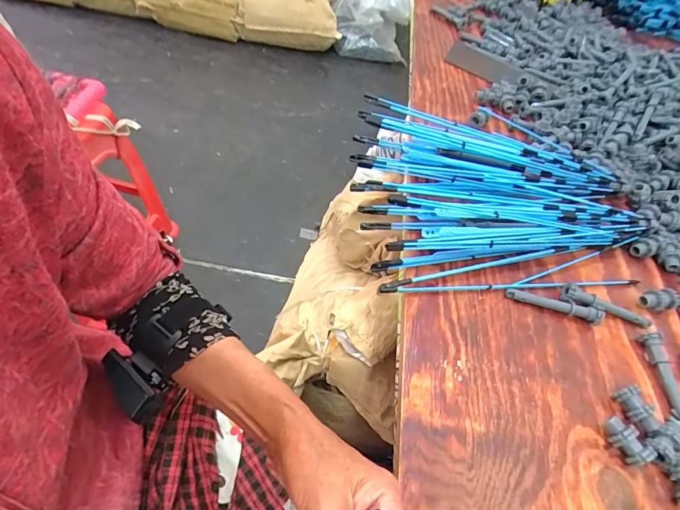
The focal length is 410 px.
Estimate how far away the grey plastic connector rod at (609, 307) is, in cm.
43.5
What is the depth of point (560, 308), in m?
0.420
